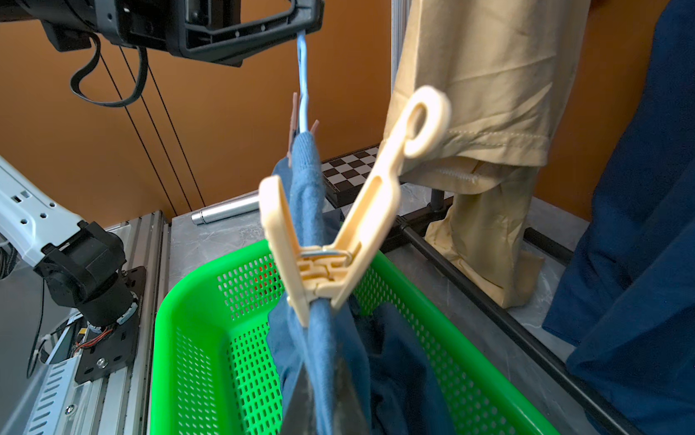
What's the camera depth reading for the cream clothespin @ (322, 263)? (Unit: millimetres)
=> about 79 mm
Let me know the depth of the spot at (625, 396). (Unit: millimetres)
=> about 295 mm
In this picture, how far from the camera is the spot at (103, 209)? (Unit: millimetres)
=> about 617 mm
Determine whether the spot at (642, 6) is positioned at a distance of less than 200 mm from the camera. Return a boolean.
=> false
Can you tell how far the spot at (186, 343) is from the camera? (Unit: millimetres)
=> about 312 mm
What's the depth of the spot at (59, 335) in this frame? (Unit: millimetres)
=> about 394 mm
How far off is the spot at (524, 302) from whoever took this picture? (Unit: millimetres)
=> about 376 mm
